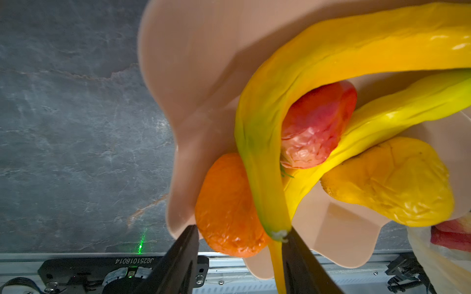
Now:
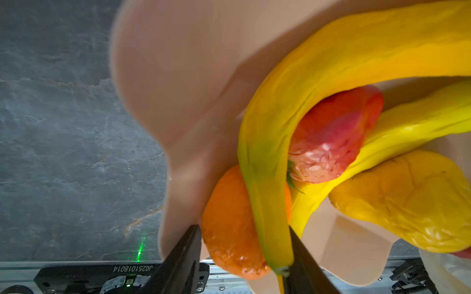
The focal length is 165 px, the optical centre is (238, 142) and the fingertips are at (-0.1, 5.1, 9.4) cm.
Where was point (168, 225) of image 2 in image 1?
[173, 208]
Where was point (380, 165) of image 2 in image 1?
[366, 151]
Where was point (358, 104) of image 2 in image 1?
[336, 95]
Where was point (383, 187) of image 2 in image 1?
[369, 169]
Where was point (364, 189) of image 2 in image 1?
[352, 173]
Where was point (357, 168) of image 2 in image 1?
[345, 154]
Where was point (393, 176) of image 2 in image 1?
[378, 159]
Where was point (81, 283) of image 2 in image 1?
[83, 276]
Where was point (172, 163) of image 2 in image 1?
[178, 141]
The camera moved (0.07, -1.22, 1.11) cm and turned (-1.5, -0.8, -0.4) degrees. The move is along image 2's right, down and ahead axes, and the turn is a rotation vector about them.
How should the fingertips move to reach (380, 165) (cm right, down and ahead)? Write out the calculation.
In image 1: (366, 151)
Lens distortion: small
Corrected for the turn = (366, 151) rotated by (1.5, 0.8, 0.4) degrees = (370, 148)
Disparity in y = 148 - 165 = -17 px
Pixels from centre = 148 - 142 = 6 px
Depth = (focal length * move down - pixels from centre * move ahead) / disparity = (165 * (-1.22) - 6 * 1.11) / (-17) = (-201.3 - 6.66) / (-17) = -207.96 / (-17) = 12.2 cm
Right of the camera = (x - centre x) * depth / focal length = (380 - 238) * 12.2 / 165 = 10.5 cm
Down from the camera = (y - centre y) * depth / focal length = (165 - 142) * 12.2 / 165 = 1.7 cm
Offset = (right, down, depth) - fingertips = (10.5, 1.7, 12.2) - (-0.1, 5.1, 9.4) = (10.6, -3.4, 2.8) cm
Would closing now pinch that exact spot? no
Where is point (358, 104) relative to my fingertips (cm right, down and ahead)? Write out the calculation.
In image 1: (336, 95)
Lens distortion: small, but non-square pixels can throw off triangulation
Depth ~ 8.7 cm
Right of the camera = (x - centre x) * depth / focal length = (358 - 238) * 8.7 / 165 = 6.3 cm
Down from the camera = (y - centre y) * depth / focal length = (104 - 142) * 8.7 / 165 = -2.0 cm
Offset = (right, down, depth) - fingertips = (6.3, -2.0, 8.7) - (-0.1, 5.1, 9.4) = (6.4, -7.1, -0.7) cm
Would closing now pinch that exact spot? no
